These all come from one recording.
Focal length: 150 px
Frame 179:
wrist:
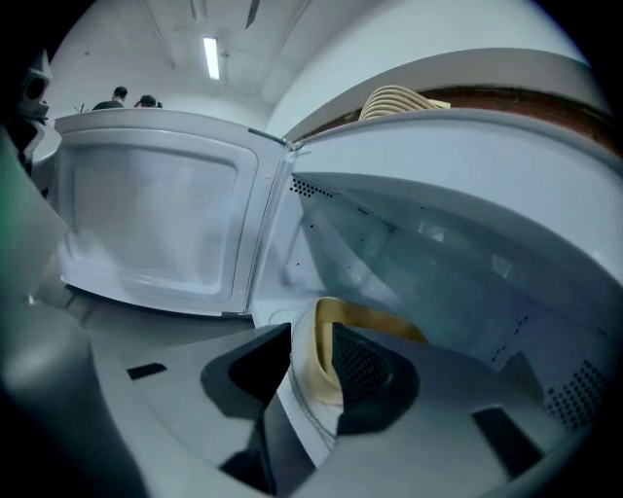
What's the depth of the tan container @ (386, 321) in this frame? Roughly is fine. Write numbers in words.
One hundred sixty-one millimetres
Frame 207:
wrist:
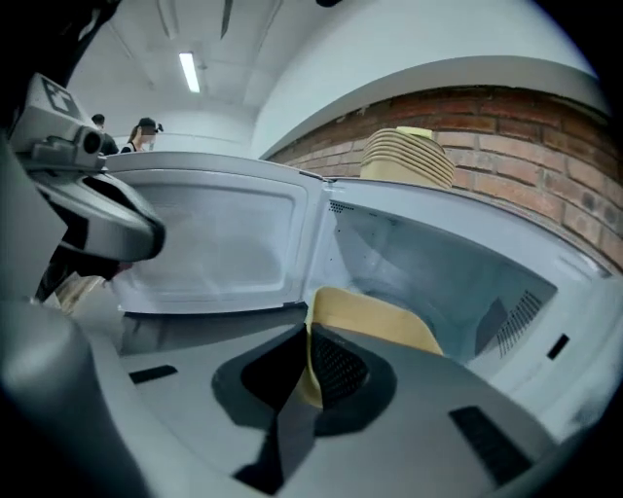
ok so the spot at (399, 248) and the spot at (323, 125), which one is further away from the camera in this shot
The spot at (323, 125)
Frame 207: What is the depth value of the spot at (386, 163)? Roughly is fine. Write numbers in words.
One hundred eighty-four millimetres
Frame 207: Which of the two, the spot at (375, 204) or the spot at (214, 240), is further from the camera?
The spot at (214, 240)
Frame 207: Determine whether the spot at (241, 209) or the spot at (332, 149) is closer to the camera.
The spot at (241, 209)
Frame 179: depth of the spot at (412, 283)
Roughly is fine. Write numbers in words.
Two hundred forty-eight millimetres
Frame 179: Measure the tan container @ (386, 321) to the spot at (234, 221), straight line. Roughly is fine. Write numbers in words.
Two hundred fifteen millimetres
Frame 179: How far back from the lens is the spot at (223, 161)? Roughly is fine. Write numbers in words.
One hundred nineteen millimetres
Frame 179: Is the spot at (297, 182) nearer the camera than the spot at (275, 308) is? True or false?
True
